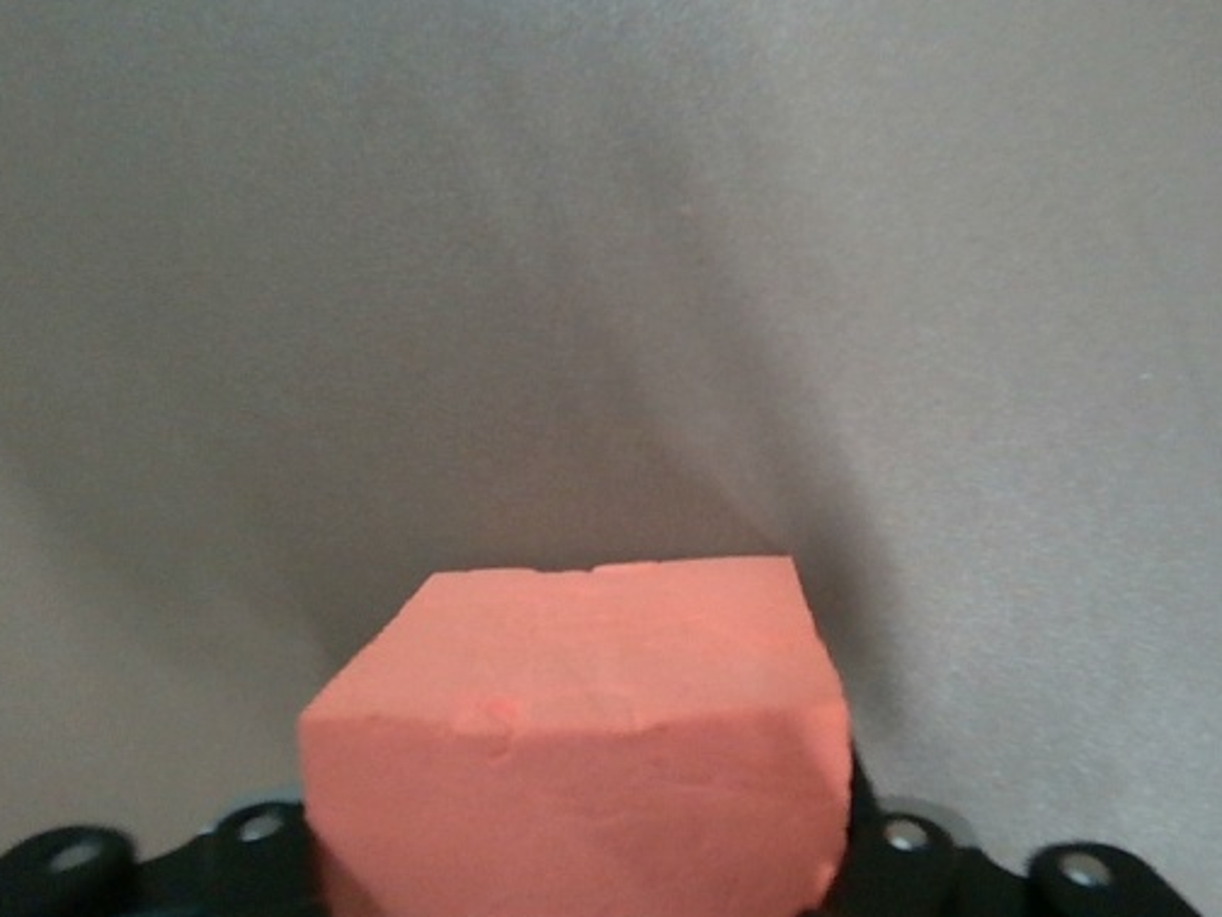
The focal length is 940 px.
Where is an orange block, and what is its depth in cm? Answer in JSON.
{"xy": [578, 775], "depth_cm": 10.5}
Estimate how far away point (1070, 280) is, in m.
0.153
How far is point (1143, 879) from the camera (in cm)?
10.4
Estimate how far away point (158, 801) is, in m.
0.172
